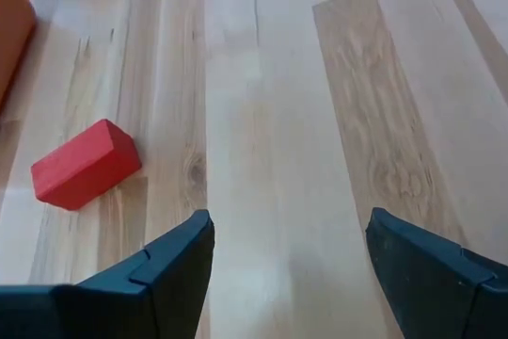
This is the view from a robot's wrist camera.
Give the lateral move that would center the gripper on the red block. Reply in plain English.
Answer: Close to 125 mm left.
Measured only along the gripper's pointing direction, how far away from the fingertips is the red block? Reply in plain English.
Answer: About 85 mm.
